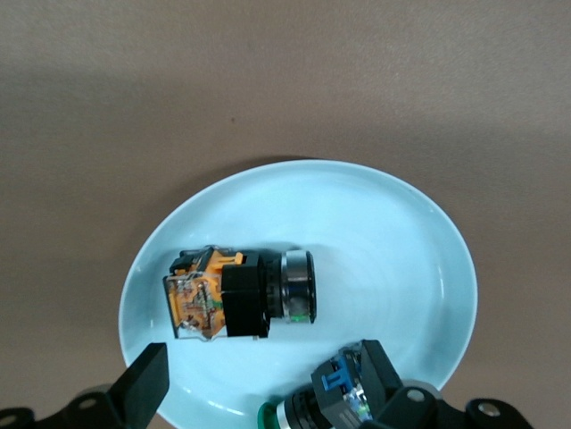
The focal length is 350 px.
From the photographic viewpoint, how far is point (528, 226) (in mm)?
191

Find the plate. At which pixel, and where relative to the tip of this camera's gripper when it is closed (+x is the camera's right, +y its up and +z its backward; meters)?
[393, 240], offset (0.066, 0.050, -0.018)

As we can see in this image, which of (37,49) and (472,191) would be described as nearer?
(37,49)

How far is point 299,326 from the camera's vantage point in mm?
198

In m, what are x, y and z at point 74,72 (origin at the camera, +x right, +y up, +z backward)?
(-0.090, 0.061, -0.144)

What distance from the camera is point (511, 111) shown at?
0.166m

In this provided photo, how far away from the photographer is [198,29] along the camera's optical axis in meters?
0.142

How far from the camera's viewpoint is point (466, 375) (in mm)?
227

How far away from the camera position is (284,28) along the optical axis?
0.145 metres

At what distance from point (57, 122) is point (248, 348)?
14.9 cm

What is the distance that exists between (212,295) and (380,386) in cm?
7.9

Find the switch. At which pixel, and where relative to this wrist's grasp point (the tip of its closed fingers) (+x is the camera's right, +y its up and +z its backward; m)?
[234, 295], offset (-0.013, 0.028, 0.012)

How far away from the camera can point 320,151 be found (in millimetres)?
166

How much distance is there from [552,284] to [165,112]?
0.237 meters

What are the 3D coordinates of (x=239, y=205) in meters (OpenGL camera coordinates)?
(-0.024, 0.006, -0.169)

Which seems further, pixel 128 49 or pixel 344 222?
pixel 344 222

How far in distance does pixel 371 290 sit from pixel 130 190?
136mm

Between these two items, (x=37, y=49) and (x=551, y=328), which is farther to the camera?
(x=551, y=328)

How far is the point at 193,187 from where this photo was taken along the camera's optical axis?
0.546 ft
